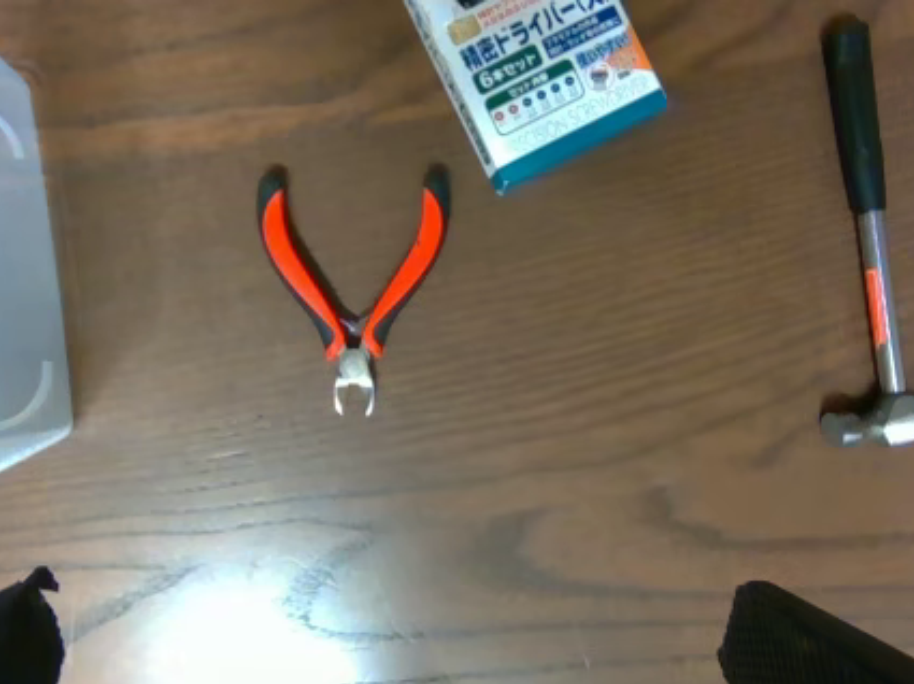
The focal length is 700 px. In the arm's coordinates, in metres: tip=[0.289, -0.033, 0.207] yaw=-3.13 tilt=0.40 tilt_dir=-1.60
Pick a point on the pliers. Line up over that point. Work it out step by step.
Pliers: pixel (351, 334)
Spot straight below the gripper: (378, 447)
Offset right in the image ~ -0.012 m
Offset up in the image ~ 0.051 m
Image right, in the arm's axes = (cos(yaw), sin(yaw)) = (cos(-3.13), sin(-3.13)) = (-1.000, -0.012)
Image up, in the arm's axes = (-sin(yaw), cos(yaw)) = (0.012, -1.000)
Move = offset right * image right + offset up * image up = -0.012 * (-1.000, -0.012) + 0.051 * (0.012, -1.000) = (0.013, -0.051) m
Goal = tip + move = (0.289, -0.033) + (0.013, -0.051) = (0.302, -0.084) m
Distance to move = sqrt(0.013**2 + (-0.051)**2) = 0.053 m
Lined up already (within 0.02 m)? 0.053 >= 0.02, so no
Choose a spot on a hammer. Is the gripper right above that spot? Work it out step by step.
Hammer: pixel (904, 418)
Spot straight below the gripper: (378, 447)
Offset right in the image ~ 0.226 m
Offset up in the image ~ 0.015 m
Image right, in the arm's axes = (cos(yaw), sin(yaw)) = (cos(-3.13), sin(-3.13)) = (-1.000, -0.012)
Image up, in the arm's axes = (-sin(yaw), cos(yaw)) = (0.012, -1.000)
Move = offset right * image right + offset up * image up = 0.226 * (-1.000, -0.012) + 0.015 * (0.012, -1.000) = (-0.226, -0.018) m
Goal = tip + move = (0.289, -0.033) + (-0.226, -0.018) = (0.063, -0.051) m
Distance to move = sqrt((-0.226)**2 + (-0.018)**2) = 0.227 m
Lined up (within 0.02 m)? 0.227 >= 0.02, so no
